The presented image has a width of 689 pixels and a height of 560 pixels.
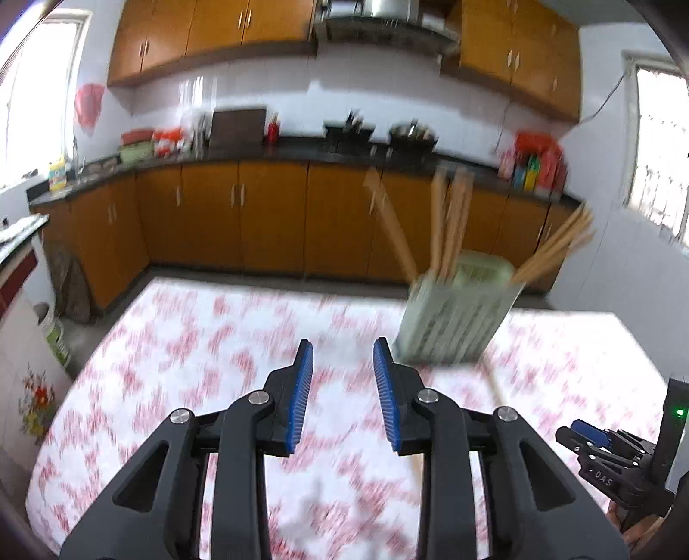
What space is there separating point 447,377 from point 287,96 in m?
1.899

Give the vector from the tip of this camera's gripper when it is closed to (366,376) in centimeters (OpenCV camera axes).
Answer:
(2.9, 8.7, 19.0)

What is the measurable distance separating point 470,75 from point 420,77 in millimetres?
366

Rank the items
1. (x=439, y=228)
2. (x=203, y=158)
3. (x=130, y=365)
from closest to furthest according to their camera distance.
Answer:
(x=439, y=228) → (x=130, y=365) → (x=203, y=158)

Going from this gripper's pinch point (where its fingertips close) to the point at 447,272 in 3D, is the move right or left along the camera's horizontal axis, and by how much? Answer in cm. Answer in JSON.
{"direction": "right", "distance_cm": 10.1}

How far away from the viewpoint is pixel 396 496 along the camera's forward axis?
0.618 ft

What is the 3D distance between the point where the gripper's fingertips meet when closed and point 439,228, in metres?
0.130

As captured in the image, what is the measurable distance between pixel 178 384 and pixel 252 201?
4.084ft

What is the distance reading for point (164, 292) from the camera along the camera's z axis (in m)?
0.407

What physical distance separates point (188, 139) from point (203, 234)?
0.837 meters

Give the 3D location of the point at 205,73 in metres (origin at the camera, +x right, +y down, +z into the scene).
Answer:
(-1.035, -1.552, 1.330)

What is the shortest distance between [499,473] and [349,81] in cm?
198.2

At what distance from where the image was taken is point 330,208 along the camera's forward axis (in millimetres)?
1371

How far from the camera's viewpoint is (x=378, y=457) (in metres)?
0.227

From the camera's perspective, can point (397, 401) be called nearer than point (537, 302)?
Yes

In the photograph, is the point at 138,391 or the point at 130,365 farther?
the point at 130,365

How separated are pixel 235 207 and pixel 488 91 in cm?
198.1

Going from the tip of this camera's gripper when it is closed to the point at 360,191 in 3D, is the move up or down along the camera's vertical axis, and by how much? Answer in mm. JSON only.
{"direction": "up", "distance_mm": 492}

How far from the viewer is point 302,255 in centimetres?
152.6

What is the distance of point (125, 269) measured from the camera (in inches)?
48.96

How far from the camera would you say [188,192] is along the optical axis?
1283 mm

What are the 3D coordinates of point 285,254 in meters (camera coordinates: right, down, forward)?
(-0.337, -0.147, 1.518)

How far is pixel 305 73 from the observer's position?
1.405m

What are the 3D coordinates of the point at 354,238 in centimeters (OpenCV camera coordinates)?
(6.1, -23.0, 147.0)

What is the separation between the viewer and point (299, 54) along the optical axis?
1273 mm

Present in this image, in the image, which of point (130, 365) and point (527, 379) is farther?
point (527, 379)

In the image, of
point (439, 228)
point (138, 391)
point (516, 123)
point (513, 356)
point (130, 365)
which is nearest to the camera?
point (439, 228)
